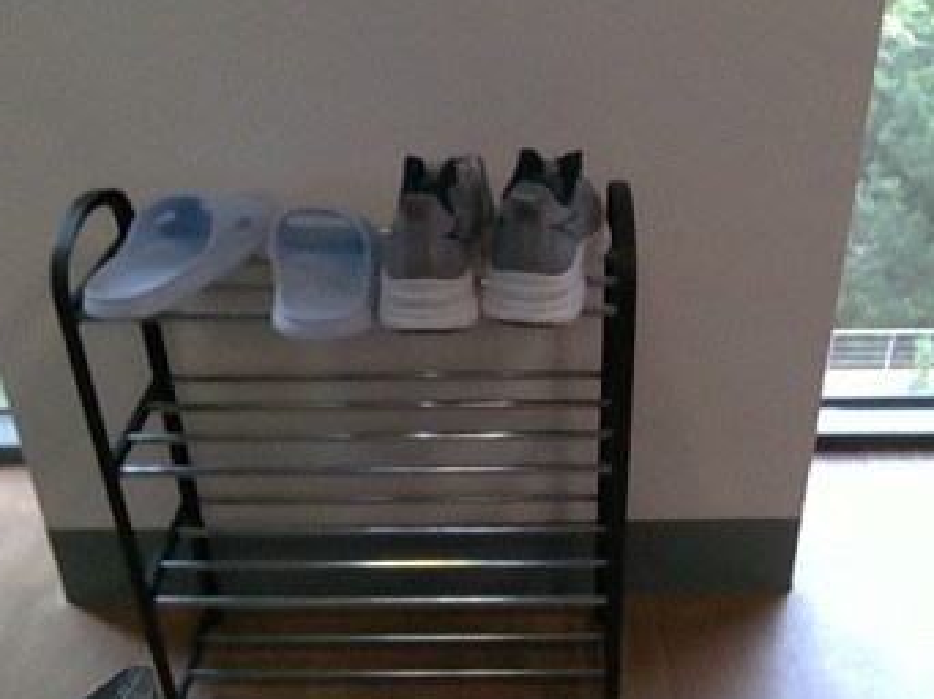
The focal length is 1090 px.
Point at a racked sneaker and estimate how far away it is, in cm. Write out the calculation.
Location: (553, 233)
Opposite edges: (538, 323), (560, 158)
Span in pixels = √((560 - 538)² + (323 - 158)²) = 166 px
Physical span ≈ 14.8 cm
Depth = focal length · physical span / span in pixels = 1090 · 14.8 / 166 = 97.2 cm
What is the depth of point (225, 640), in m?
1.244
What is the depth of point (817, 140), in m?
1.011
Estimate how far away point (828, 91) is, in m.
0.983
